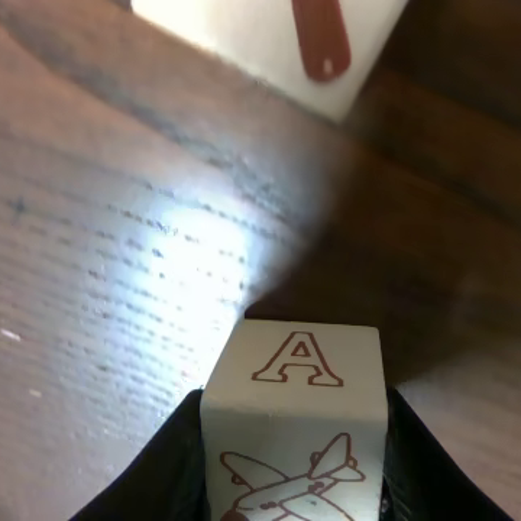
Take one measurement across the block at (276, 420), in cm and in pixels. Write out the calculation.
Actual span ≈ 3.0 cm
Endpoints: (201, 420), (387, 420)
Span in pixels = 387 - 201 = 186 px
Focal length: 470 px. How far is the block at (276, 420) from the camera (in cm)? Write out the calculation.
Depth = focal length × actual span / span in pixels = 470 × 3.0 / 186 = 7.6 cm
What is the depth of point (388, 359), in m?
0.102
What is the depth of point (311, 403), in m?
0.077
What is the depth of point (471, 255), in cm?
9.0
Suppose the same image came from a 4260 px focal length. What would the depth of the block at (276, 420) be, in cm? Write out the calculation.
Depth = focal length × actual span / span in pixels = 4260 × 3.0 / 186 = 68.7 cm
